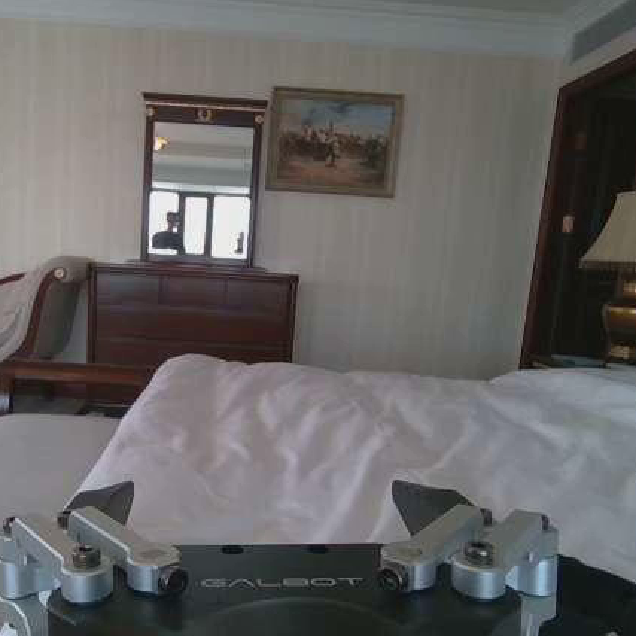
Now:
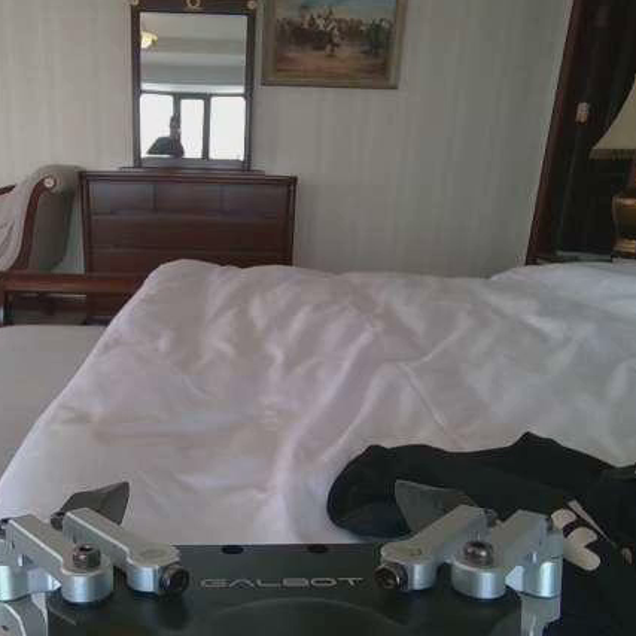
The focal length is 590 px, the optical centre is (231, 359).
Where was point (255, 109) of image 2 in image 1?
[259, 211]
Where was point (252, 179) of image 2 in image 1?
[255, 276]
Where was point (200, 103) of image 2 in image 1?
[204, 201]
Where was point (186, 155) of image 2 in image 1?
[190, 251]
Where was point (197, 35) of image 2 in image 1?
[207, 143]
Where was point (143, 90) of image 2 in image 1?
[153, 188]
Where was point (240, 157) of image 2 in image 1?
[243, 254]
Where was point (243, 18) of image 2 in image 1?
[250, 130]
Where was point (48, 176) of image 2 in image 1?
[59, 267]
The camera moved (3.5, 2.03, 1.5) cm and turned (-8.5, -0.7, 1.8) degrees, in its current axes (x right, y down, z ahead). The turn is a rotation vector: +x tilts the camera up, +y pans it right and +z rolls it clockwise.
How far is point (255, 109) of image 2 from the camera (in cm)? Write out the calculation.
In image 1: (259, 211)
Lens distortion: small
Without the rotation = (259, 211) rotated by (8.5, 0.7, -1.8) degrees = (262, 113)
Shift in x = 262 − 255 = 7 px, too small to triangulate
Depth ≈ 343.4 cm
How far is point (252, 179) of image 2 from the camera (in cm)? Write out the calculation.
In image 1: (255, 276)
Lens distortion: small
Without the rotation = (255, 276) rotated by (8.5, 0.7, -1.8) degrees = (259, 183)
Shift in x = 259 − 252 = 7 px, too small to triangulate
Depth ≈ 309.3 cm
